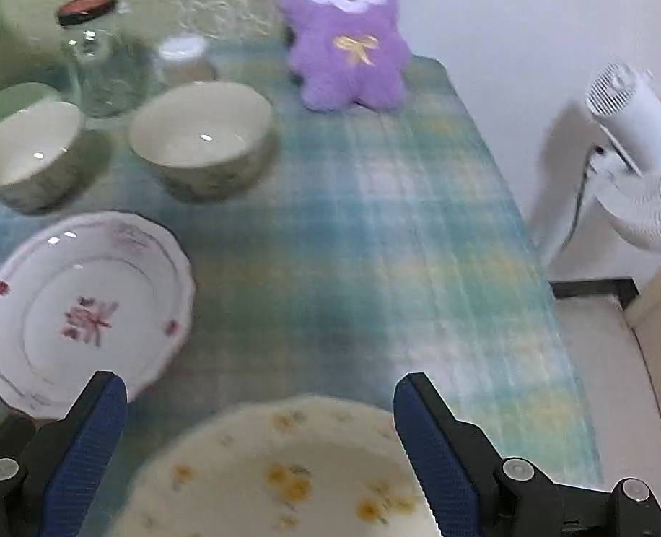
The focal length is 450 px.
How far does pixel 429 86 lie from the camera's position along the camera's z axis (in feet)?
1.70

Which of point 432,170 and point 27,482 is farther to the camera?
point 432,170

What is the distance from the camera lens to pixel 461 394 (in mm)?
290

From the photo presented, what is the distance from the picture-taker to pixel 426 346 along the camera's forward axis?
1.018 ft

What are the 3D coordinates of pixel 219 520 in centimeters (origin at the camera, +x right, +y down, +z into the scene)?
(-5.3, 13.2, 20.1)

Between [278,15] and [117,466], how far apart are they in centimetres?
53.9

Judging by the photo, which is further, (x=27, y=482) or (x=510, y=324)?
(x=510, y=324)

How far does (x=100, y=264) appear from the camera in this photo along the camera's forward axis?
0.32 metres

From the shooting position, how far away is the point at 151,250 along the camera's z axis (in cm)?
31.3

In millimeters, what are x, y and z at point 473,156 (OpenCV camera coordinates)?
(153, -116, 442)

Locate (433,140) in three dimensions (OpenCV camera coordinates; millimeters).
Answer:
(112, -134, 451)

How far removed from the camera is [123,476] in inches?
9.32

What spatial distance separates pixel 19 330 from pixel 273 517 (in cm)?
23.3

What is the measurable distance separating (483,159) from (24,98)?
56.7cm

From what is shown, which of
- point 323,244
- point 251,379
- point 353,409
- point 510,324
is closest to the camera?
point 353,409

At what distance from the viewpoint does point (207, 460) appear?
0.693 feet

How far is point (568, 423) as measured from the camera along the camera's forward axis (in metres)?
0.28

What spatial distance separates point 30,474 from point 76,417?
0.02m

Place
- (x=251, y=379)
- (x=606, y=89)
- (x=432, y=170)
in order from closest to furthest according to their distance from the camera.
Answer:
(x=251, y=379), (x=432, y=170), (x=606, y=89)

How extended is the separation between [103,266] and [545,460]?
1.183 feet

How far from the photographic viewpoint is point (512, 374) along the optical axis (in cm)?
30.1

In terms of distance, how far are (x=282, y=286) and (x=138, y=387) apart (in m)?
0.13

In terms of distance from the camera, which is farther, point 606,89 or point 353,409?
point 606,89
